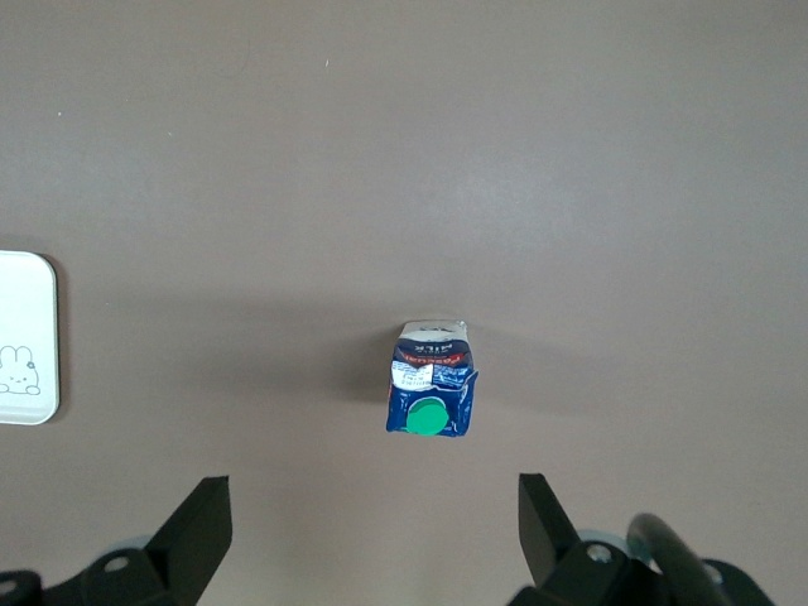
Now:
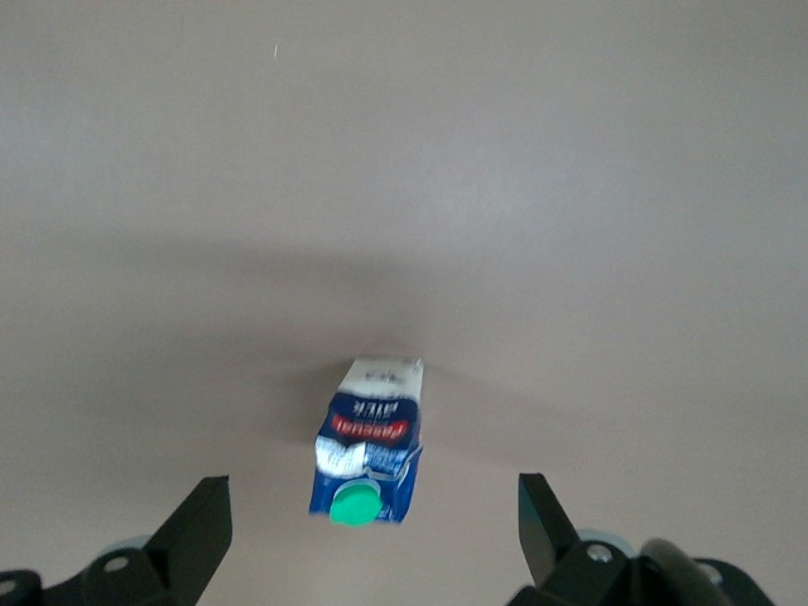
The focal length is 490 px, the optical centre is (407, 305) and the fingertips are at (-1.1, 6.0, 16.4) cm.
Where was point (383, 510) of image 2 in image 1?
[448, 425]
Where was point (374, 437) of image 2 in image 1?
[437, 363]
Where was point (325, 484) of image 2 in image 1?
[401, 398]
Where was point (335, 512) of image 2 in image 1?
[411, 423]
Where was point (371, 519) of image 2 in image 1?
[440, 430]
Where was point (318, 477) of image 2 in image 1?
[396, 393]
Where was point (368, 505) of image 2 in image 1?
[437, 416]
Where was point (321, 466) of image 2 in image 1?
[397, 383]
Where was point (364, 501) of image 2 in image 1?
[434, 413]
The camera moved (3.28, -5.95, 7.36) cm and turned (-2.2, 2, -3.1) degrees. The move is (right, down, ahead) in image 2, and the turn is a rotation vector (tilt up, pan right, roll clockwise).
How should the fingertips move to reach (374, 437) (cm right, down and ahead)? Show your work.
Match in image 1: (437, 363)
Lens distortion: small
Without the rotation = (437, 363) rotated by (2.2, -2, 3.1) degrees = (417, 345)
Disparity in y = 345 - 437 = -92 px
Pixels from centre = 345 - 305 = 40 px
Depth = (focal length * move down - pixels from centre * move ahead) / disparity = (490 * (-5.95) - 40 * 7.36) / (-92) = (-2915.5 - 294.4) / (-92) = -3209.9 / (-92) = 34.9 cm
Right of the camera = (x - centre x) * depth / focal length = (374 - 407) * 34.9 / 490 = -2.4 cm
Down from the camera = (y - centre y) * depth / focal length = (437 - 305) * 34.9 / 490 = 9.4 cm
From the fingertips = (right, down, depth) - fingertips = (-2.4, 9.4, 34.9) - (-1.1, 6.0, 16.4) = (-1.3, 3.4, 18.5) cm
Between the fingers? no
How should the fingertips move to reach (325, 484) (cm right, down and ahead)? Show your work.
Match in image 1: (401, 398)
Lens distortion: small
Without the rotation = (401, 398) rotated by (2.2, -2, 3.1) degrees = (379, 378)
Disparity in y = 378 - 484 = -106 px
Pixels from centre = 378 - 305 = 73 px
Depth = (focal length * move down - pixels from centre * move ahead) / disparity = (490 * (-5.95) - 73 * 7.36) / (-106) = (-2915.5 - 537.28) / (-106) = -3452.78 / (-106) = 32.6 cm
Right of the camera = (x - centre x) * depth / focal length = (325 - 407) * 32.6 / 490 = -5.5 cm
Down from the camera = (y - centre y) * depth / focal length = (484 - 305) * 32.6 / 490 = 11.9 cm
From the fingertips = (right, down, depth) - fingertips = (-5.5, 11.9, 32.6) - (-1.1, 6.0, 16.4) = (-4.4, 5.9, 16.2) cm
Between the fingers? no
